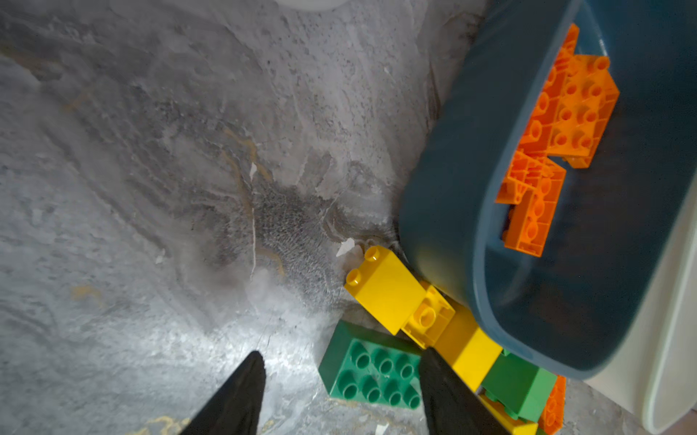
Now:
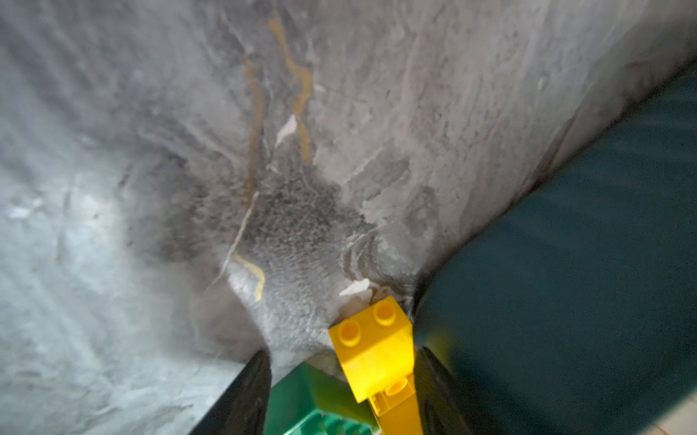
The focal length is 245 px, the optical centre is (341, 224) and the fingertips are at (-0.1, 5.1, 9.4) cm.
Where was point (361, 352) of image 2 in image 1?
[364, 283]
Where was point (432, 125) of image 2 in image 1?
[330, 128]
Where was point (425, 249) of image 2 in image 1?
[381, 201]
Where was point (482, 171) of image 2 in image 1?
[386, 134]
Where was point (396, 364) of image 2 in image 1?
[405, 291]
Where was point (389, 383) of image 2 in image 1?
[414, 312]
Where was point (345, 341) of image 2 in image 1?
[351, 282]
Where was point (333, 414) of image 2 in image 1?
[372, 343]
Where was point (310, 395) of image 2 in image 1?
[349, 336]
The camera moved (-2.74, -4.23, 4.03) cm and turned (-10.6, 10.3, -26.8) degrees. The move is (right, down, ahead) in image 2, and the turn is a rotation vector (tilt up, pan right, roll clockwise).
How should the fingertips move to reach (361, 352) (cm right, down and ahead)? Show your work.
Same point in image 1: (364, 283)
Lens distortion: small
Corrected for the turn = (364, 283) rotated by (10.6, -10.3, 26.8) degrees = (303, 232)
Parallax in y = 232 - 352 = -120 px
Pixels from centre = 232 - 224 = 8 px
Depth = (focal length * move down - pixels from centre * move ahead) / parallax = (245 * (-4.23) - 8 * 4.03) / (-120) = (-1036.35 - 32.24) / (-120) = -1068.59 / (-120) = 8.9 cm
Right of the camera: about 0.8 cm
Down from the camera: about 4.4 cm
Offset = (right, down, depth) - fingertips = (0.8, 4.4, 8.9) - (-0.1, 5.1, 9.4) = (0.9, -0.7, -0.5) cm
Between the fingers? yes
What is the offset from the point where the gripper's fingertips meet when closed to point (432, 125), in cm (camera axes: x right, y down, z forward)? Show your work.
Same point in image 1: (330, 128)
Lens distortion: small
Corrected for the turn = (330, 128) rotated by (10.6, -10.3, 26.8) degrees = (344, 67)
Parallax in x = 344 - 432 = -88 px
Pixels from centre = 344 - 341 = 3 px
Depth = (focal length * move right - pixels from centre * move ahead) / parallax = (245 * (-2.74) - 3 * 4.03) / (-88) = (-671.3 - 12.09) / (-88) = -683.39 / (-88) = 7.8 cm
Right of the camera: about 2.9 cm
Down from the camera: about -2.9 cm
Offset = (right, down, depth) - fingertips = (2.9, -2.9, 7.8) - (-0.1, 5.1, 9.4) = (3.0, -8.0, -1.6) cm
Between the fingers? no
